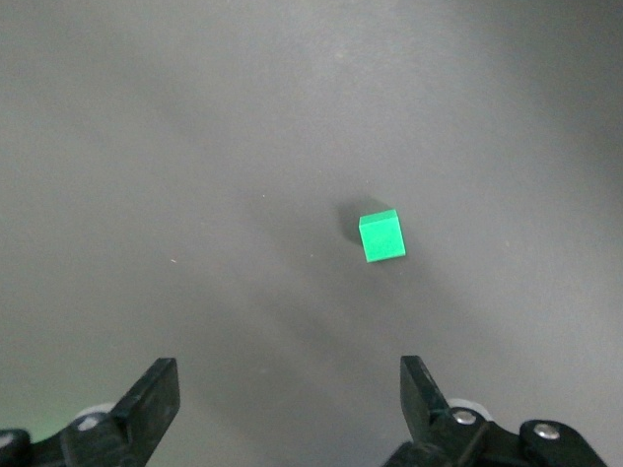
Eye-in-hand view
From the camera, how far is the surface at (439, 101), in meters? I'd estimate 0.338 m.
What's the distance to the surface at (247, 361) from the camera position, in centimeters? The camera is 43.7 cm from the surface at (247, 361).
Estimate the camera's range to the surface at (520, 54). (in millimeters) The surface at (520, 54) sits about 319 mm away.
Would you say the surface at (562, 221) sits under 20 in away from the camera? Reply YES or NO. YES
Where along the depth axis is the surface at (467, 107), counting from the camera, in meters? I'd say 0.336 m.
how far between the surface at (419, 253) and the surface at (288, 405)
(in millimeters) I get 236 mm.
